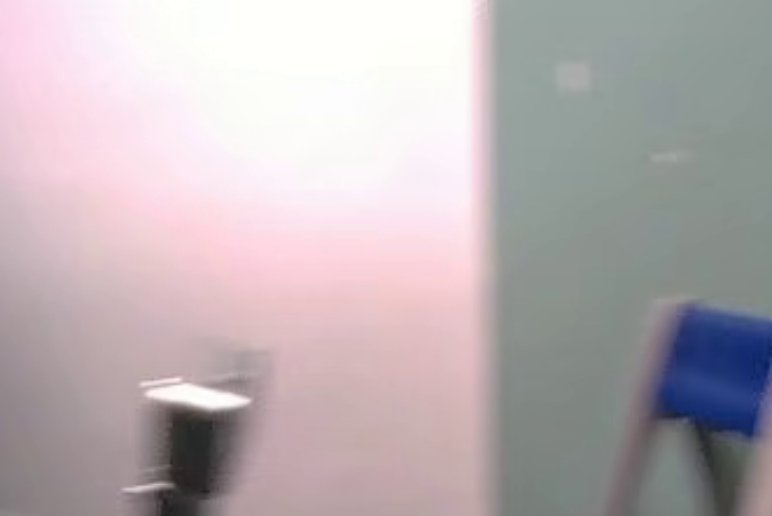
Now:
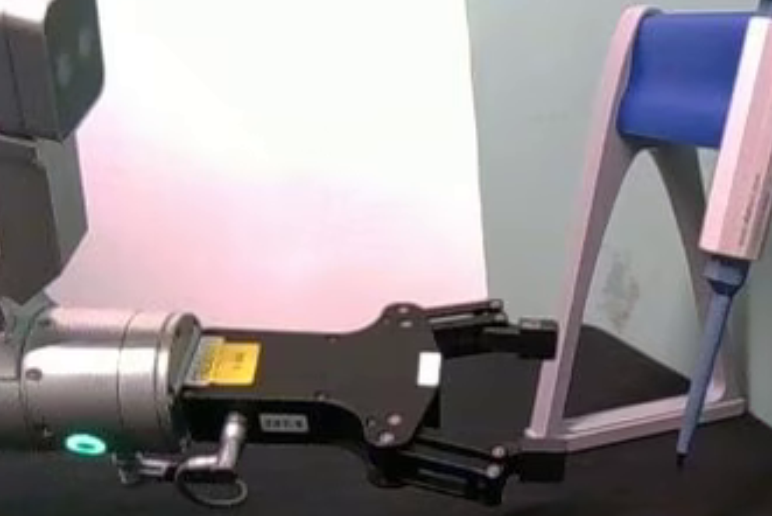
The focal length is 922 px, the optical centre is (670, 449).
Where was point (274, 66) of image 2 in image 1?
[311, 293]
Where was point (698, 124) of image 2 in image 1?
[733, 412]
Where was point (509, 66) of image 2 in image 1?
[531, 300]
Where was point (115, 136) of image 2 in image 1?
[157, 355]
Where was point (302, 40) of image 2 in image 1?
[339, 271]
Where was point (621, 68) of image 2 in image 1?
[662, 352]
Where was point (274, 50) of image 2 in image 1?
[312, 279]
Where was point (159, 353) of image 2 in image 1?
out of view
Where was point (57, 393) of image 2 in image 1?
out of view
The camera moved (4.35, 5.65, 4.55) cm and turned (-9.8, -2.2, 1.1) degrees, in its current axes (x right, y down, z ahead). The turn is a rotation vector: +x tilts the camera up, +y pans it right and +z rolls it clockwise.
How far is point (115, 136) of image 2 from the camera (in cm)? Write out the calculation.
In image 1: (157, 355)
Lens distortion: small
Without the rotation = (157, 355) rotated by (9.8, 2.2, -1.1) degrees = (184, 205)
Shift in x = 184 - 115 = 69 px
Pixels from centre = 184 - 670 = -486 px
Depth = (focal length * move right - pixels from centre * move ahead) / shift = (922 * 4.35 - (-486) * 4.55) / 69 = (4010.7 - (-2211.3)) / 69 = 6222 / 69 = 90.2 cm
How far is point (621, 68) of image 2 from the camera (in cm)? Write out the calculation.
In image 1: (662, 352)
Lens distortion: small
Without the rotation = (662, 352) rotated by (9.8, 2.2, -1.1) degrees = (694, 188)
Shift in y = 188 - 68 = 120 px
Pixels from centre = 188 - 449 = -261 px
Depth = (focal length * move down - pixels from centre * move ahead) / shift = (922 * 5.65 - (-261) * 4.55) / 120 = (5209.3 - (-1187.55)) / 120 = 6396.85 / 120 = 53.3 cm
